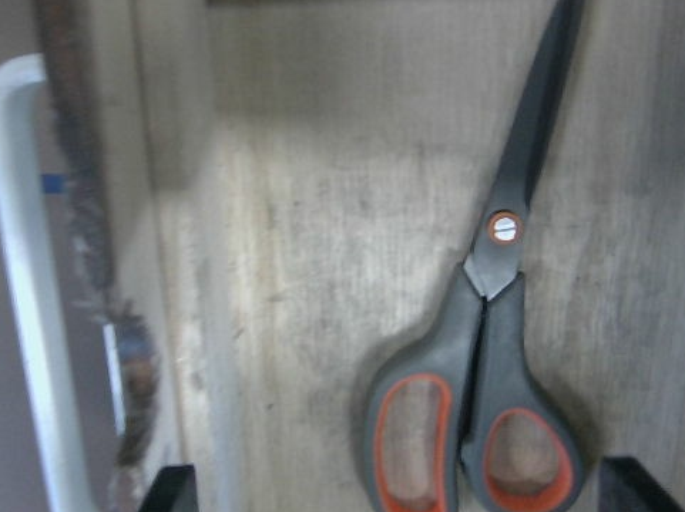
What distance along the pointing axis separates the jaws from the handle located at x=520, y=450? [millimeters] about 76 mm
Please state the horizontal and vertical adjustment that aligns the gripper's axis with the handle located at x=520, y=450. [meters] 0.051 m right, then 0.028 m down
